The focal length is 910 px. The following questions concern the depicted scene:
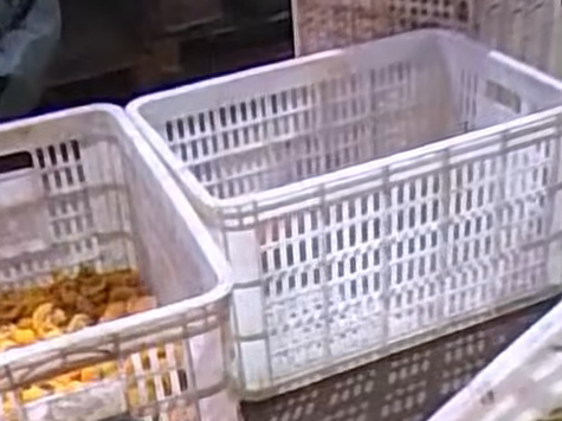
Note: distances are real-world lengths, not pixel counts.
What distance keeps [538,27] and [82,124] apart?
2.511 feet

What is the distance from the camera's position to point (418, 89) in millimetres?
1374

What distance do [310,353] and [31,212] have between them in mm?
431

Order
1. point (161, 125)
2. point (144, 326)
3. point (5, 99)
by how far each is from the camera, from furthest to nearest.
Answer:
point (5, 99) → point (161, 125) → point (144, 326)

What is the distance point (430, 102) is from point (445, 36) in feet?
0.323

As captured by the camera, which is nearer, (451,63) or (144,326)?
(144,326)

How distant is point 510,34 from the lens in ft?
4.703

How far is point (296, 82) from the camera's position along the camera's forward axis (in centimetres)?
130.7

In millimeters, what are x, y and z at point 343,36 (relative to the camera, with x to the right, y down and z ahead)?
(99, -277, 1461)

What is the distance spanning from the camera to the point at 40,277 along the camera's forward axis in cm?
127.6

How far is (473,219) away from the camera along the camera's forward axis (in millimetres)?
1120

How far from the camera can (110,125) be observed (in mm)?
1191

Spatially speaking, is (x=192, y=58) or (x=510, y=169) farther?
(x=192, y=58)

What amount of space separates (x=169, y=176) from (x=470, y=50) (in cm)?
53.3

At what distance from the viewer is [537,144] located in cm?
110.9

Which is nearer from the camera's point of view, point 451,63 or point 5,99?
point 451,63

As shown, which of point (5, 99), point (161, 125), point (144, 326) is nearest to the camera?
point (144, 326)

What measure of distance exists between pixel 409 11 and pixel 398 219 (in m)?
0.428

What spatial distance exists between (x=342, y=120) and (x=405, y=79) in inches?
4.29

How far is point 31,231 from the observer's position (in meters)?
1.254

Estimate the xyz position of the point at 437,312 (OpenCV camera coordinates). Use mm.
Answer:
(204, 134, 1194)

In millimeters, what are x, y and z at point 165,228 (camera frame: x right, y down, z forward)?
(-138, 22, 1078)

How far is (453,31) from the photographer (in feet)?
4.487
